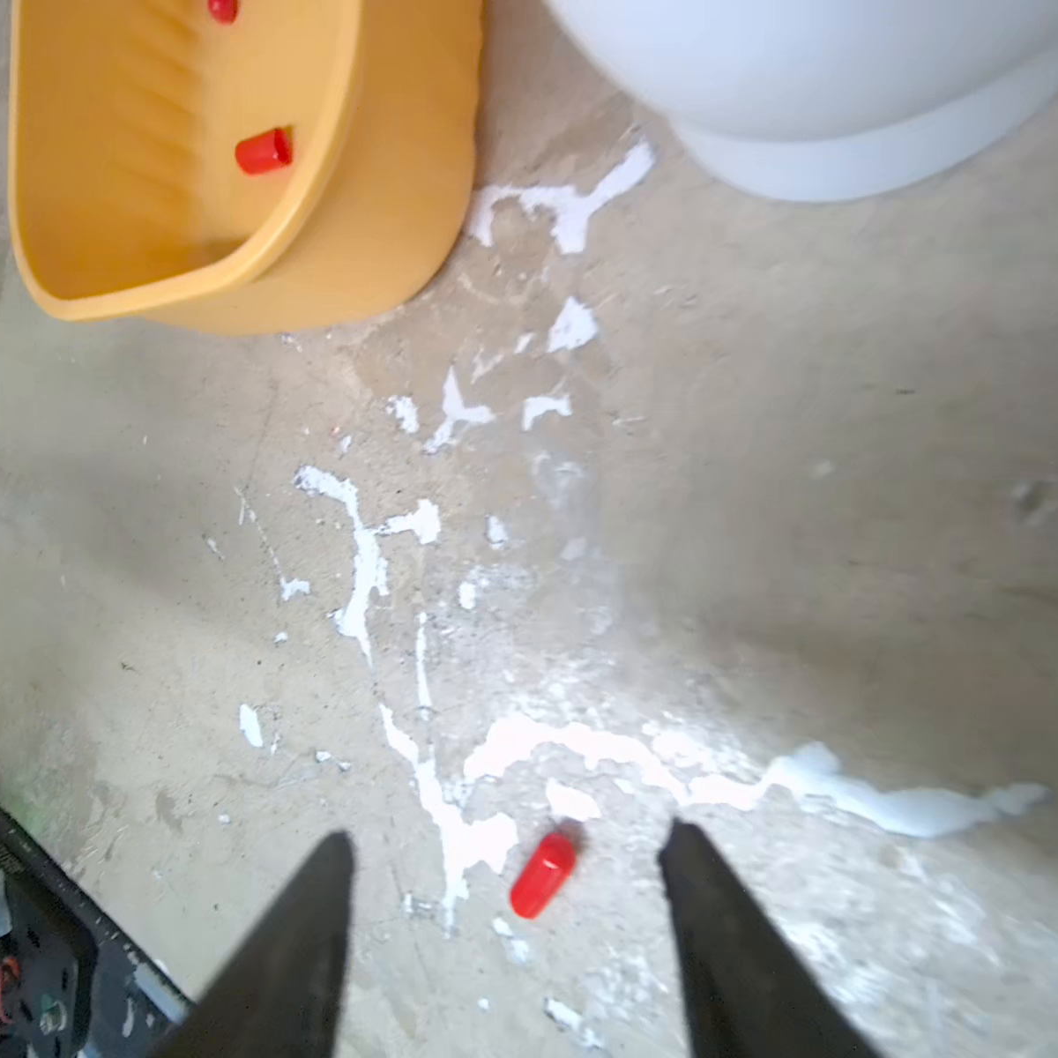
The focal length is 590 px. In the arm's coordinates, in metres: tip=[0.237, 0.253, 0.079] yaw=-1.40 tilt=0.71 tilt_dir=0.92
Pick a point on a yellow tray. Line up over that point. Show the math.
Yellow tray: pixel (151, 233)
Where the gripper would land: (651, 740)
Gap right in the image ~ -0.189 m
Gap up in the image ~ 0.161 m
Image right, in the arm's axes = (cos(yaw), sin(yaw)) = (cos(-1.40), sin(-1.40)) = (0.170, -0.985)
Image up, in the arm's axes = (-sin(yaw), cos(yaw)) = (0.985, 0.170)
Move = gap right * image right + gap up * image up = -0.189 * (0.170, -0.985) + 0.161 * (0.985, 0.170) = (0.126, 0.214) m
New position = tip + move = (0.237, 0.253) + (0.126, 0.214) = (0.363, 0.467) m
Distance to move = sqrt(0.126**2 + 0.214**2) = 0.248 m
Already lined up (within 0.02 m)? 0.248 >= 0.02, so no
